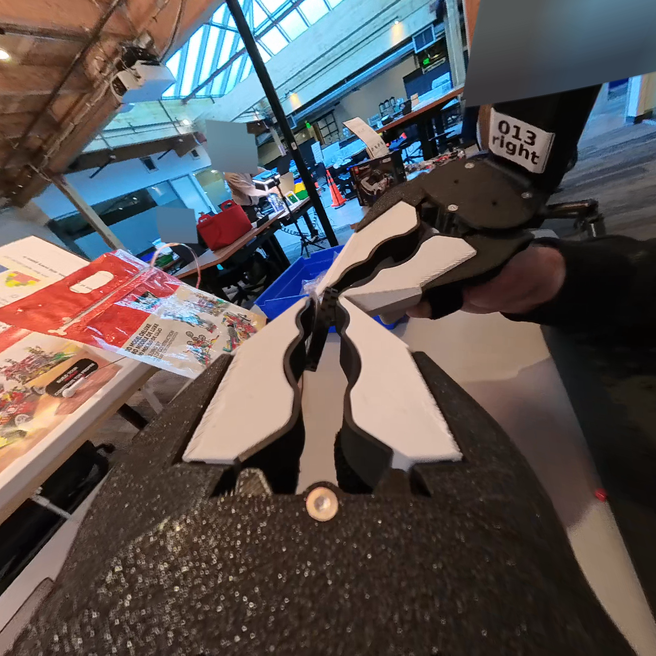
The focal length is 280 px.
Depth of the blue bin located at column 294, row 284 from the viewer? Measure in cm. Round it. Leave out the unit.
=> 68
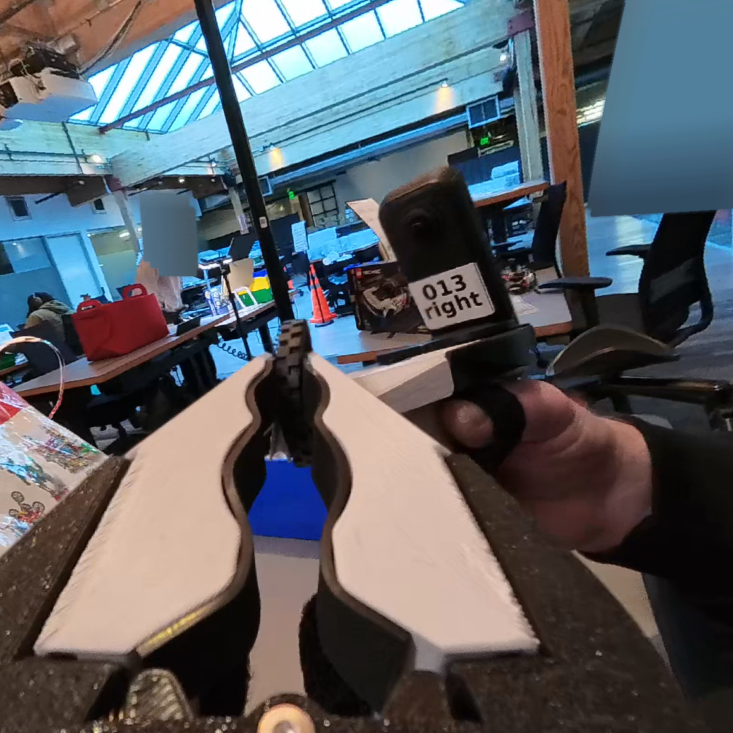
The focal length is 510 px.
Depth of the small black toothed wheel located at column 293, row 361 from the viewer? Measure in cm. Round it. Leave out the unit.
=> 13
